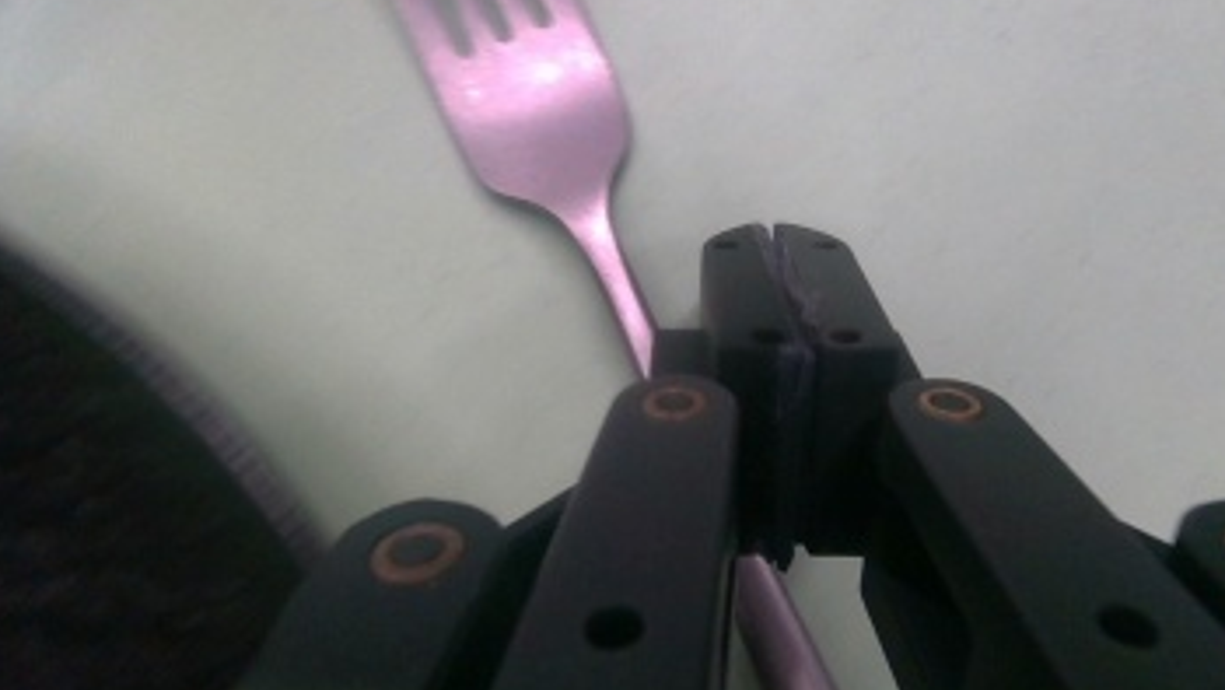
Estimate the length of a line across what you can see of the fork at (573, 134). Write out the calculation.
True size ~ 2.3 cm
Edge pixels: (480, 174), (625, 112)
Apparent size = sqrt((625 - 480)**2 + (174 - 112)**2) = 158 px
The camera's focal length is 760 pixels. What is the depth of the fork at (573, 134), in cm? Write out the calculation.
Depth = focal length * true size / apparent size = 760 * 2.3 / 158 = 11.1 cm
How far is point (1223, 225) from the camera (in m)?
0.121
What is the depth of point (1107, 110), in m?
0.119
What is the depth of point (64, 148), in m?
0.099
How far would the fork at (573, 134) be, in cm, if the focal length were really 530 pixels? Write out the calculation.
Depth = focal length * true size / apparent size = 530 * 2.3 / 158 = 7.7 cm
